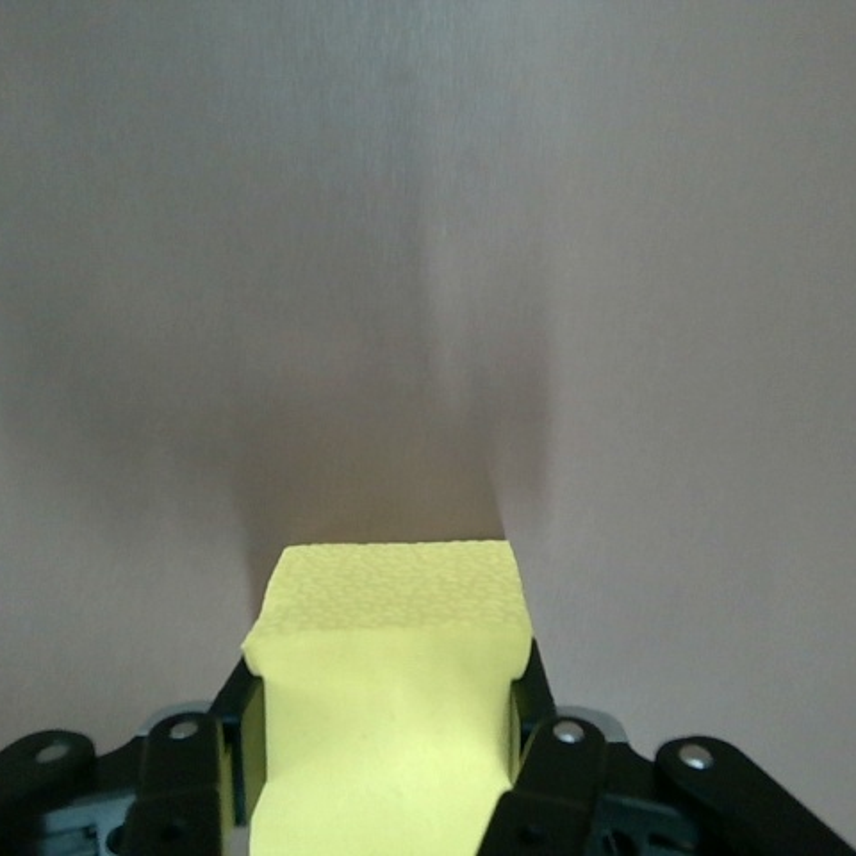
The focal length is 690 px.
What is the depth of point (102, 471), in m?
0.179
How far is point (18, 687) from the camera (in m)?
0.185
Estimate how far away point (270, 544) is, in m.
0.185
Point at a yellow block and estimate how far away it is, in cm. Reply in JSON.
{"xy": [389, 650], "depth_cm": 12.8}
